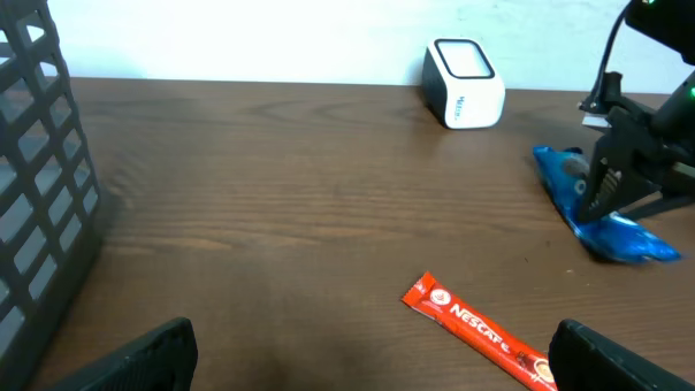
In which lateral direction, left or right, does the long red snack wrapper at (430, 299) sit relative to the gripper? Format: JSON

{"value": "right"}

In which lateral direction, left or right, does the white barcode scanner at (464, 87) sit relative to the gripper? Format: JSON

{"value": "right"}

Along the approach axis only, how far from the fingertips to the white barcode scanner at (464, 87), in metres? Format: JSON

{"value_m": 0.430}

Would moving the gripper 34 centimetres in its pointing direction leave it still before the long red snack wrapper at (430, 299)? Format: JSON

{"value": false}

